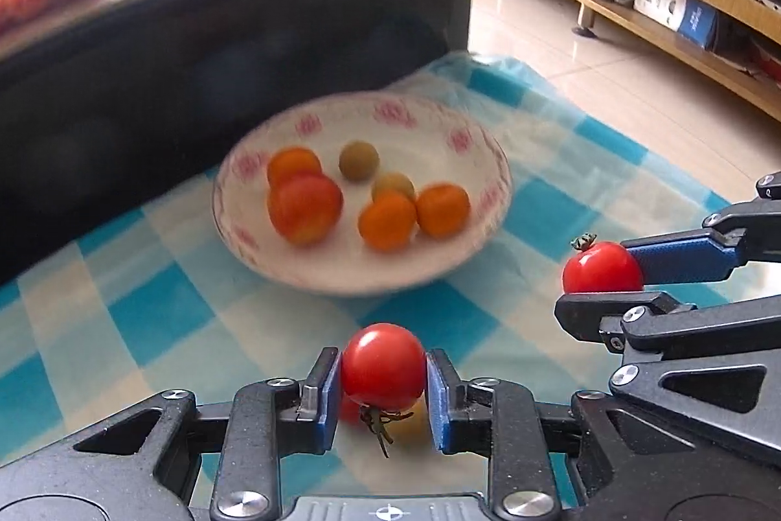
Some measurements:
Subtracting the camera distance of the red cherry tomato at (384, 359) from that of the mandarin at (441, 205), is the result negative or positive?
Positive
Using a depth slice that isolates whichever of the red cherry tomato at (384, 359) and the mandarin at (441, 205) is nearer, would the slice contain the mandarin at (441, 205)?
No
